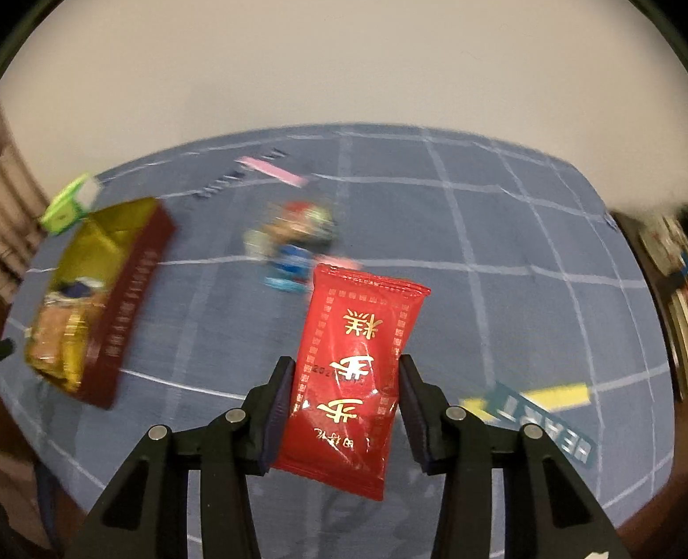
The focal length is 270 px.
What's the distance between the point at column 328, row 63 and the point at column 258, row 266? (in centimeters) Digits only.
33.8

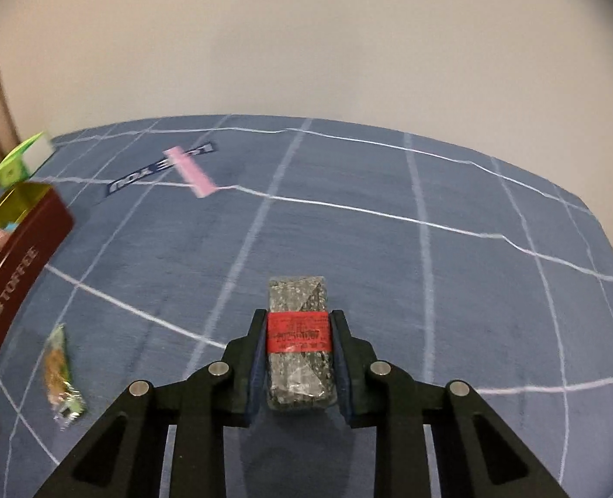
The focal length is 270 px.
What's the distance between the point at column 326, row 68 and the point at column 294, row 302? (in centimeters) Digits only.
29.7

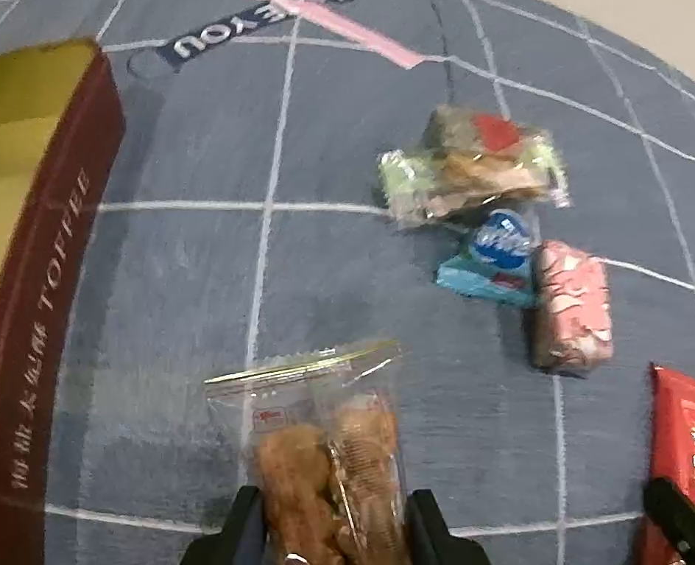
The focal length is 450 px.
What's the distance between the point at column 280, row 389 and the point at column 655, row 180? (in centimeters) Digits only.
28.5

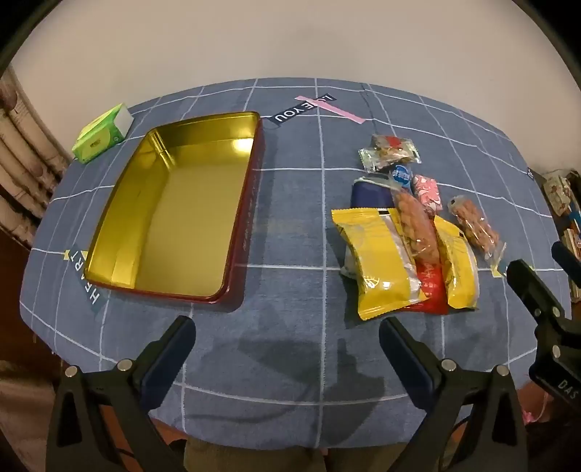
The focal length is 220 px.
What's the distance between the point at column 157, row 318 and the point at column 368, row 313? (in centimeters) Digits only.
19.7

